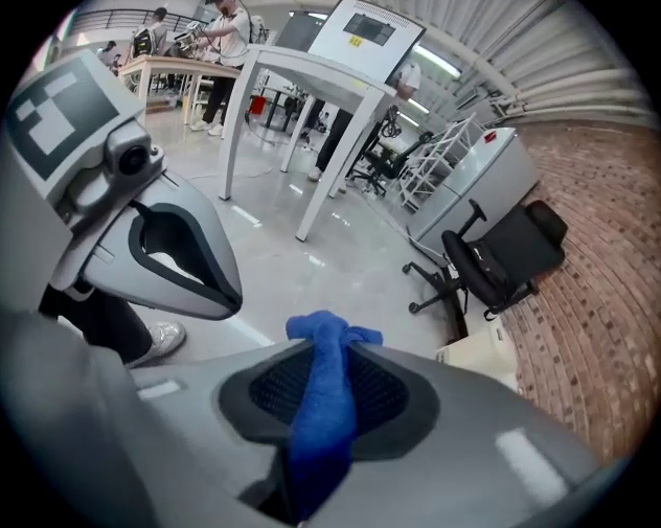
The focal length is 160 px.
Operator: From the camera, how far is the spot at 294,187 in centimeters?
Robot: About 116.8 cm
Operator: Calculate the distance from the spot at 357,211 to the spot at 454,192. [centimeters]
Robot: About 94.7 cm
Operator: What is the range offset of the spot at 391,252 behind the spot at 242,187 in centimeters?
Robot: About 34.7 cm
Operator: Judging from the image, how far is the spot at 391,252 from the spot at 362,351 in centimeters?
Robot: About 124.1 cm
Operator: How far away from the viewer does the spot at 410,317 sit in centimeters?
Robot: About 85.8 cm
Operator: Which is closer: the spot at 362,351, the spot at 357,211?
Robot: The spot at 362,351
